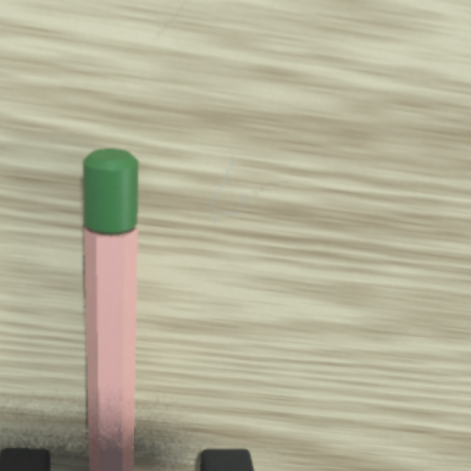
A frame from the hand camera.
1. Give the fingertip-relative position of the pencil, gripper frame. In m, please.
left 0.002 m; up 0.028 m; back 0.006 m
